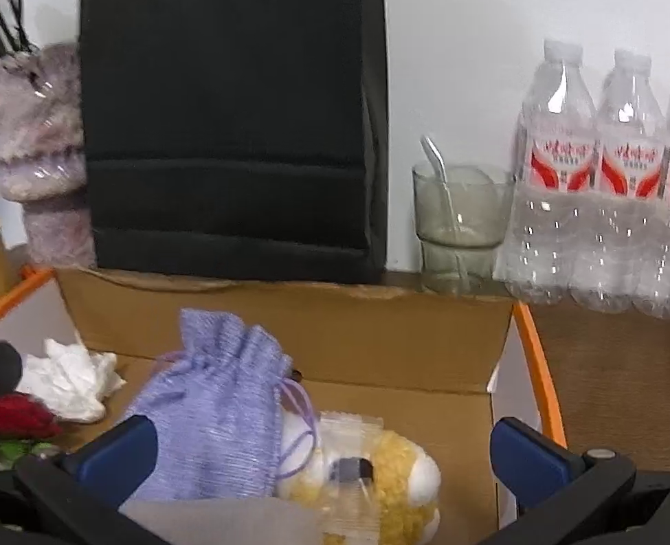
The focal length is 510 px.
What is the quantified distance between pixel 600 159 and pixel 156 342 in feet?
1.214

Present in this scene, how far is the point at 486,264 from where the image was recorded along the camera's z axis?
0.418 metres

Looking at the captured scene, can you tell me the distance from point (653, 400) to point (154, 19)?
0.469 m

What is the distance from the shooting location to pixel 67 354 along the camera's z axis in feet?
1.000

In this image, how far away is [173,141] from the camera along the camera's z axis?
1.264 ft

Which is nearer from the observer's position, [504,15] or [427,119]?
[504,15]

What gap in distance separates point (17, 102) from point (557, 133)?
0.472 meters

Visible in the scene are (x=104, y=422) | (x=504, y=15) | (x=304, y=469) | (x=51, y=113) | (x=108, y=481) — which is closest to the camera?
(x=108, y=481)

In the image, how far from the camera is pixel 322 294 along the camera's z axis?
307 mm

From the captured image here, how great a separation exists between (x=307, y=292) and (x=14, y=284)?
1.151 ft

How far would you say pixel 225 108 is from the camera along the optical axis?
0.363 metres

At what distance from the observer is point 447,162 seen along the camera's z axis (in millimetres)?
452

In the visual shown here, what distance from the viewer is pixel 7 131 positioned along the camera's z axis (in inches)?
15.84

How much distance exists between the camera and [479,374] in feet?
1.024

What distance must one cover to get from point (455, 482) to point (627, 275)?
27.3 centimetres

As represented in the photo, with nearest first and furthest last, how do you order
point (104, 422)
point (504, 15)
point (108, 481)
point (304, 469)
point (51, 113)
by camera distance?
point (108, 481)
point (304, 469)
point (104, 422)
point (504, 15)
point (51, 113)

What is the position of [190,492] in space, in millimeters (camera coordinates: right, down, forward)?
(-61, 92, 196)

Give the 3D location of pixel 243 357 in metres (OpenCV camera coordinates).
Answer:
(-0.044, 0.041, 0.243)

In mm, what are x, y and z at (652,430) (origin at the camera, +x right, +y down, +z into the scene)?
(210, 101, 278)

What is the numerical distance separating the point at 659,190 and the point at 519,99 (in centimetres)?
14.4

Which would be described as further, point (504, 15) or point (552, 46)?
point (504, 15)

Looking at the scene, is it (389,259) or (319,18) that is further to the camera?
(389,259)

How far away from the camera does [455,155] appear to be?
449mm
